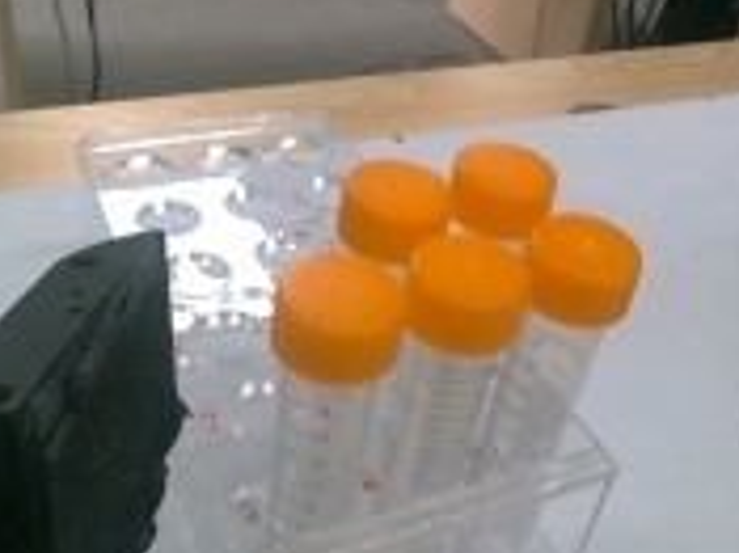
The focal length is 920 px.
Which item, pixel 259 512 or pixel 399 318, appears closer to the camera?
pixel 399 318

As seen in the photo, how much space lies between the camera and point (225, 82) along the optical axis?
75.93 inches

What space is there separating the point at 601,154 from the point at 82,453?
400 millimetres

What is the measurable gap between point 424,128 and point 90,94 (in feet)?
4.784

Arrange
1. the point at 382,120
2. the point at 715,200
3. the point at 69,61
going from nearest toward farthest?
the point at 715,200 → the point at 382,120 → the point at 69,61

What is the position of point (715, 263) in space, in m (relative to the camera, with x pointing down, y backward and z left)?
(-0.005, -0.379, -0.144)

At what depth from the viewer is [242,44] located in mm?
2091

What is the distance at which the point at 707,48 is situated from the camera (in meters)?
0.621

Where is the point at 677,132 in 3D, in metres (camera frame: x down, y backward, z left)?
(-0.074, -0.472, -0.159)

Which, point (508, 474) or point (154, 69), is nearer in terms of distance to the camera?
point (508, 474)

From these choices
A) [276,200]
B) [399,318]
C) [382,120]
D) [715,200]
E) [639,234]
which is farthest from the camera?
[382,120]

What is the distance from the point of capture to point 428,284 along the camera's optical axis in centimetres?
14.8

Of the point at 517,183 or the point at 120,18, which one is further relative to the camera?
the point at 120,18

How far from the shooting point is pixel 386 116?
48.7 centimetres

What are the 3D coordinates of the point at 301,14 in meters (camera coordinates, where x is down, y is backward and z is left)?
(-0.650, -2.270, 0.167)

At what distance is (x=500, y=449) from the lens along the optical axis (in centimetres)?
18.6

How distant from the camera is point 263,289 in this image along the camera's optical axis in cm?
22.4

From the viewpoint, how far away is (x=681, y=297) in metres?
0.358

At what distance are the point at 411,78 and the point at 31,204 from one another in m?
0.250

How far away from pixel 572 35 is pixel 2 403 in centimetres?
195.8

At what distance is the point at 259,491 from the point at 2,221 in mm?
217

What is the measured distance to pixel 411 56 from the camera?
2148mm
